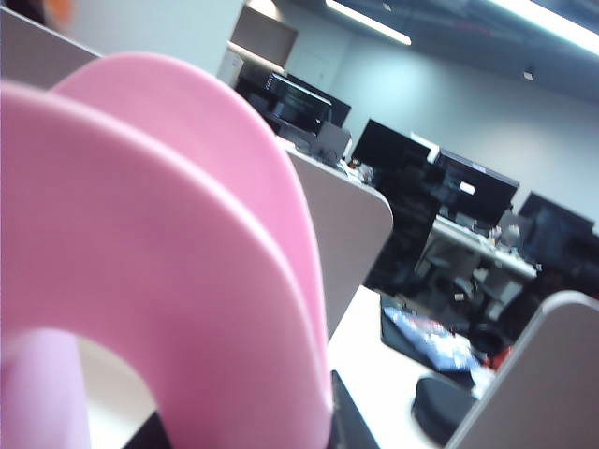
Depth estimate for the spot at 94,384, please. Give it in meters. Return JSON.
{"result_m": 0.52}
How far is the spot at 374,146 from me, looking through this camera (meters)? Return JSON.
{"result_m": 3.52}
Camera distance of the spot at 430,263 (meters)? Return JSON.
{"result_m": 2.88}
